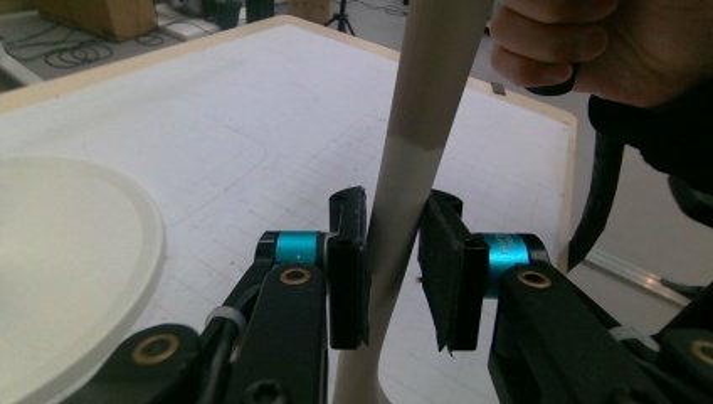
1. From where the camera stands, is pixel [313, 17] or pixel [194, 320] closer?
pixel [194, 320]
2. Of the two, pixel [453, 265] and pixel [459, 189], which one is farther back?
pixel [459, 189]
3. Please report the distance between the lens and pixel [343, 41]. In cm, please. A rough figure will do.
63 centimeters
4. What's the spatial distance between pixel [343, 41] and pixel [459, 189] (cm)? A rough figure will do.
39 centimeters
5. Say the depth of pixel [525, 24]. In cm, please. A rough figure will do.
15 centimeters
